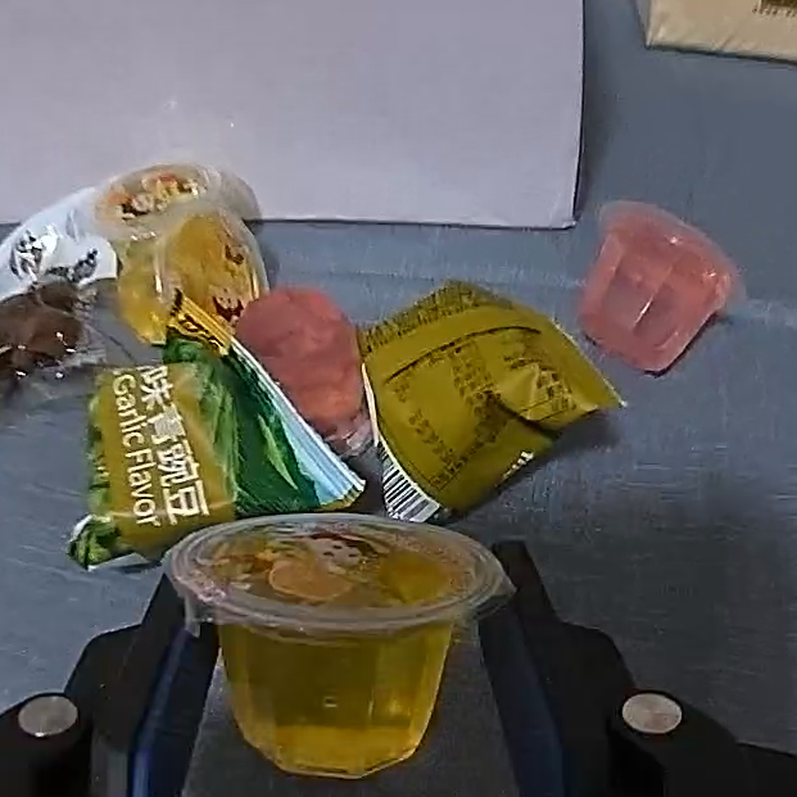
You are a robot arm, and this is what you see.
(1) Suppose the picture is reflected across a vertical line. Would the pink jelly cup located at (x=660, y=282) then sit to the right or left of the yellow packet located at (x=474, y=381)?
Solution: left
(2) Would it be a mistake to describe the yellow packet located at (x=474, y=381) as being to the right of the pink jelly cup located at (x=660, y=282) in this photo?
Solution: yes
